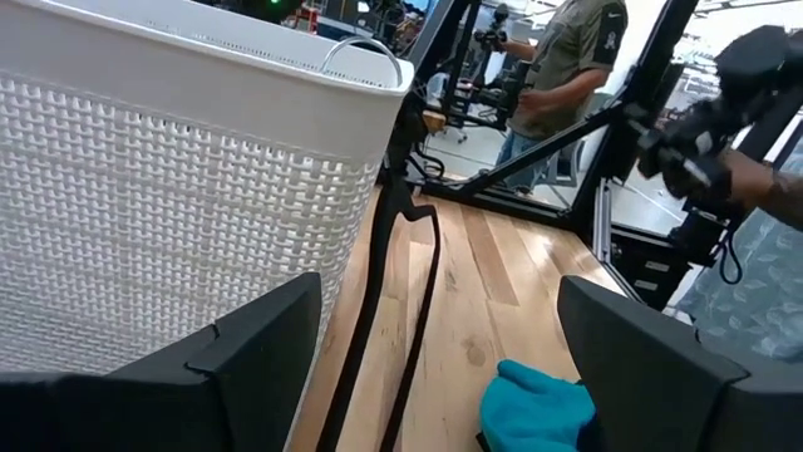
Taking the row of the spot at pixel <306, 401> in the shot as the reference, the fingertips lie above it.
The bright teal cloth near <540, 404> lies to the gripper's right.
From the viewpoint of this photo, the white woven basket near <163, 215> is 16 cm away.
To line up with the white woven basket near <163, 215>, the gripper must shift left.
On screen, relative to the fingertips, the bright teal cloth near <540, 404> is lower.
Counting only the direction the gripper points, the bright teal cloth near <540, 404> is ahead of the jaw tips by 17 cm.
